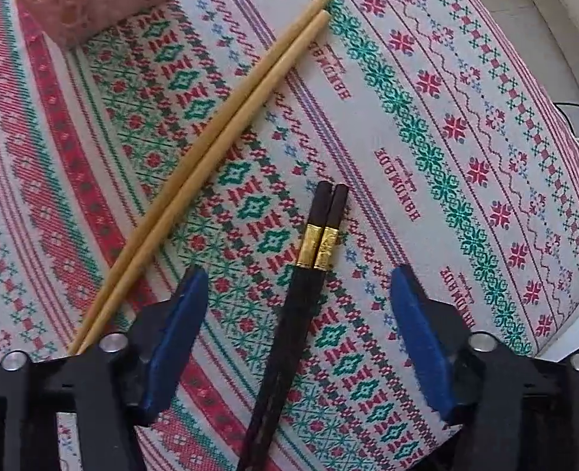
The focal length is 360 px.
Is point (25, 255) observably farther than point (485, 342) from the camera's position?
Yes

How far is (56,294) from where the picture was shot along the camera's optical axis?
6.00 inches

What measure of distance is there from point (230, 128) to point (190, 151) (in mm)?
21

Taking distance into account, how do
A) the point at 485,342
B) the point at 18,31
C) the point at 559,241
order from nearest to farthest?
the point at 485,342, the point at 18,31, the point at 559,241

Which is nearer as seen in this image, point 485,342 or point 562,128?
point 485,342

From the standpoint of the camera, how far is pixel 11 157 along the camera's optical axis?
0.486ft

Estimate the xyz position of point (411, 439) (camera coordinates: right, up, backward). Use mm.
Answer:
(67, -119, -175)

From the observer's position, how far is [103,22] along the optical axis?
0.482ft

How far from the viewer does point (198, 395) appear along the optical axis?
0.16m

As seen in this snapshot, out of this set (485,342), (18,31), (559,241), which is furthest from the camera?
(559,241)

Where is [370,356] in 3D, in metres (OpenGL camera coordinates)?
(0.039, -0.061, -0.172)

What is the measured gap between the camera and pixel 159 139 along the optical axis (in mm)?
160

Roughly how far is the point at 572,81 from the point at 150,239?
2.513 ft

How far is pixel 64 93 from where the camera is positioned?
152 millimetres

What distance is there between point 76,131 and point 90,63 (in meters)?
0.04

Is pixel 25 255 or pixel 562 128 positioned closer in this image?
pixel 25 255

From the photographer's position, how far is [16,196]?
0.15 meters

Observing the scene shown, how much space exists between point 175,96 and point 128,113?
2.5 centimetres

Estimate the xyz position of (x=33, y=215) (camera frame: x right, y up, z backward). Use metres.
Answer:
(-0.129, 0.005, -0.151)

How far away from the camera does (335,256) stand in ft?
0.56

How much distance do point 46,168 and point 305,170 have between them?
132 mm

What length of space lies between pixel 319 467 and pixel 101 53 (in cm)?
24.8

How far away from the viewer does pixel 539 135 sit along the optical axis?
0.19m
